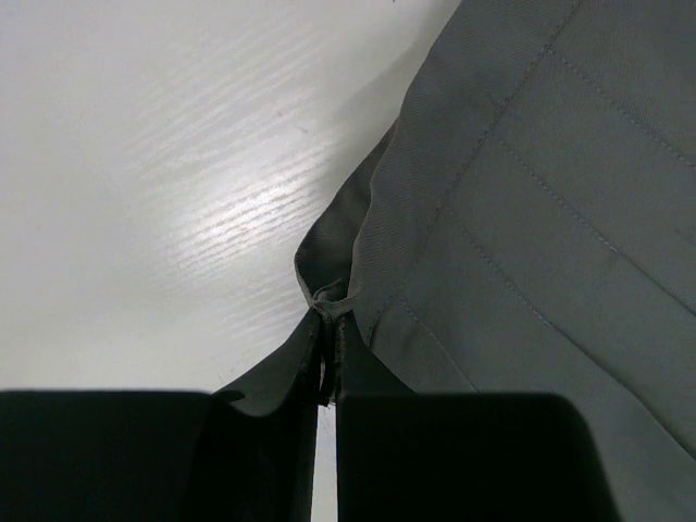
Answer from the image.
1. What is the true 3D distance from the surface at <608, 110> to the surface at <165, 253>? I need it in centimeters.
21.0 centimetres
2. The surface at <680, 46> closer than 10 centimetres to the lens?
No
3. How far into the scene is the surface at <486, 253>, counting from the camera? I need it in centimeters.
19.6 centimetres
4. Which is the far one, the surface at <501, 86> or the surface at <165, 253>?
The surface at <165, 253>
